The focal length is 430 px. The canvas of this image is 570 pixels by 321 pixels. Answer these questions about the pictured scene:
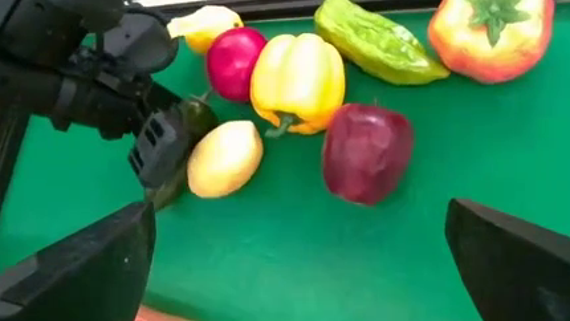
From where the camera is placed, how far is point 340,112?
33.4cm

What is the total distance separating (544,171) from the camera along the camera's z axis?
0.32 m

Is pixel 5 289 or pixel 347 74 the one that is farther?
pixel 347 74

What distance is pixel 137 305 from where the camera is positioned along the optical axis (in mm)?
96

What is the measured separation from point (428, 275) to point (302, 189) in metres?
0.13

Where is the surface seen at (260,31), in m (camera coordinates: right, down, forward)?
(-0.027, -0.138, 0.456)

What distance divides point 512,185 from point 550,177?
0.03 metres

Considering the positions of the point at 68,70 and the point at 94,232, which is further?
the point at 68,70

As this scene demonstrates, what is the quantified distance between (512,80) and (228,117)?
261 mm

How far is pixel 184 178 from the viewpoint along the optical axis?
420 mm

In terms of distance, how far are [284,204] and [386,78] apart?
0.470 feet

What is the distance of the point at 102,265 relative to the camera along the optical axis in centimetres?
7.8

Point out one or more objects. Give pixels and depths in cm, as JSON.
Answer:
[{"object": "light green vegetable", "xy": [379, 40], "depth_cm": 34.8}, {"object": "orange-red tomato", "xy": [493, 27], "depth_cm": 29.3}, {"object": "dark red apple", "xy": [369, 153], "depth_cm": 31.3}, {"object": "yellow pepper", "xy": [297, 80], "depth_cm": 34.3}]

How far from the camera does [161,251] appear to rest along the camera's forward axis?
448 mm

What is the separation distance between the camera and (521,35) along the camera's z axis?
0.29 metres

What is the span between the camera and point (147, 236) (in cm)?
10.0

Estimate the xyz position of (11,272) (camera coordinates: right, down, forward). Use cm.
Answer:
(-4.4, 1.8, 6.7)

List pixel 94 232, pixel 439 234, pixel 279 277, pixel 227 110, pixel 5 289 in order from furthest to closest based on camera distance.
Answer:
1. pixel 227 110
2. pixel 279 277
3. pixel 439 234
4. pixel 94 232
5. pixel 5 289
